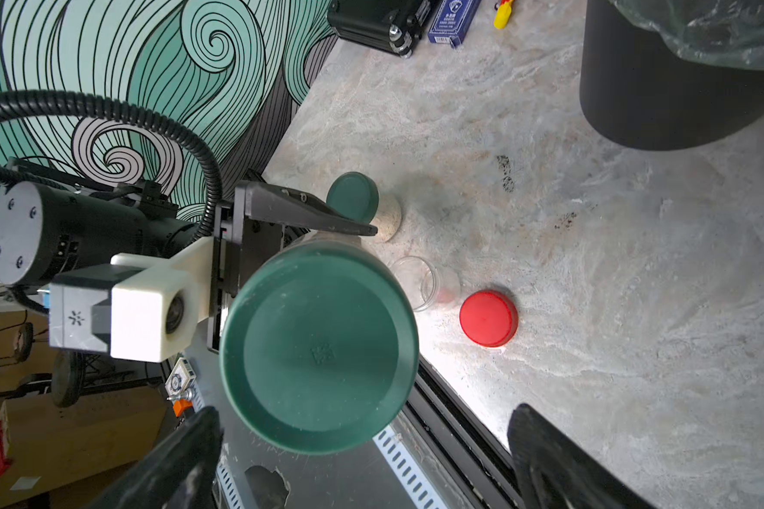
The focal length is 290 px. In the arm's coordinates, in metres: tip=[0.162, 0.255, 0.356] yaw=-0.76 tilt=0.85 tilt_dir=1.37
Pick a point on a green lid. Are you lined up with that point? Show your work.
Green lid: at (320, 345)
Where the gripper would land if it went straight down: (390, 405)
Offset right in the picture ≈ -0.018 m
Offset up in the picture ≈ 0.022 m
Picture right, in the arm's axes = (cos(yaw), sin(yaw)) = (cos(-0.76), sin(-0.76)) = (0.725, -0.689)
Picture up, in the arm's axes = (-sin(yaw), cos(yaw)) = (0.689, 0.725)
Move = offset right · picture right + offset up · picture up = -0.018 · (0.725, -0.689) + 0.022 · (0.689, 0.725) = (0.002, 0.028) m
New position = tip + move = (0.162, 0.255) + (0.002, 0.028) = (0.164, 0.283) m
Length of the move = √(0.002² + 0.028²) = 0.028 m
Lined up (within 0.02 m)? 0.028 ≥ 0.02, so no
